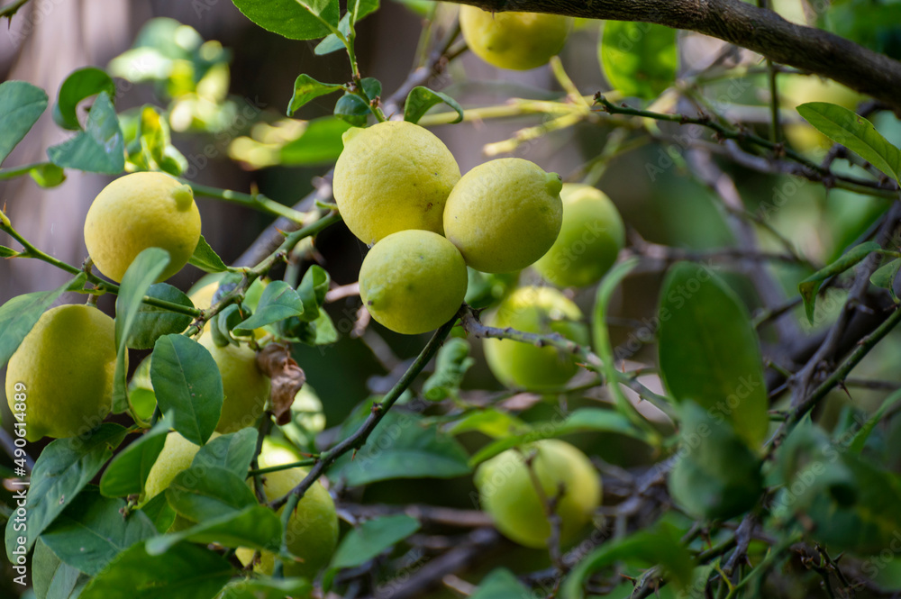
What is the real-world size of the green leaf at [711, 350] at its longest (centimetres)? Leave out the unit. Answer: 8.3
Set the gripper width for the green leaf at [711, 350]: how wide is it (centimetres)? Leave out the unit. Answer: 4.2
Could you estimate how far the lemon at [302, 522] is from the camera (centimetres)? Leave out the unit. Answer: 43.7
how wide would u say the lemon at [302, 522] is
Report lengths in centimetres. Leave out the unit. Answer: 5.9
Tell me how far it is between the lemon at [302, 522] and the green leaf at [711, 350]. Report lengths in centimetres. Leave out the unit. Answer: 23.3
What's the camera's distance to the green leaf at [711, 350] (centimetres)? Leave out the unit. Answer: 34.1
